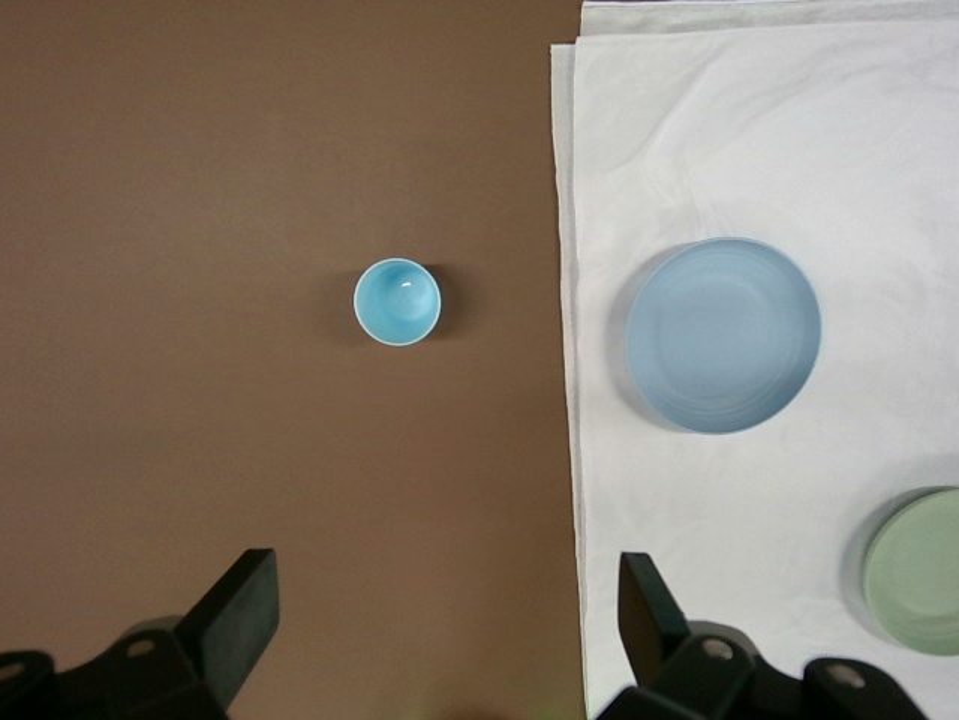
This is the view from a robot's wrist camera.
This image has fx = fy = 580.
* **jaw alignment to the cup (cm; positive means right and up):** [-7.7, 8.9]
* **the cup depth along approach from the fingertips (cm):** 42.5
